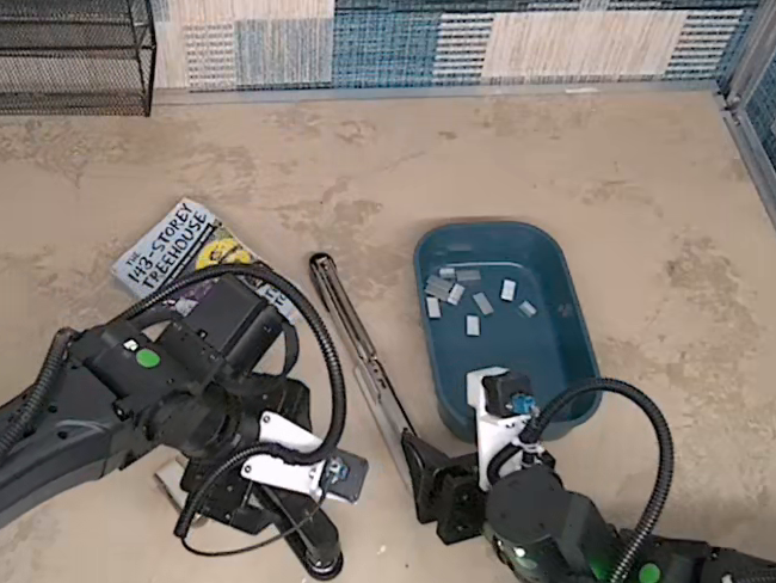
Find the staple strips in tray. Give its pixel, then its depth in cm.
(447, 288), 102.7 cm
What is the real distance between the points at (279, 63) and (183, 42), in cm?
13.5
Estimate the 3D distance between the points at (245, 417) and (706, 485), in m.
0.51
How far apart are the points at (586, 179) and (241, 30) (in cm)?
48.2
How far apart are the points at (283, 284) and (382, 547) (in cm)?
35.9
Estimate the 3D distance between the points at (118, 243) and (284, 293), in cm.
47.9
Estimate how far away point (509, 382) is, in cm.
71.2
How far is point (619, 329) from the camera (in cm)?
99.6
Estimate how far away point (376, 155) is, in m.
1.18
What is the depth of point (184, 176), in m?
1.15
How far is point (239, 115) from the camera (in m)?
1.23
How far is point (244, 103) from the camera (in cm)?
125.6
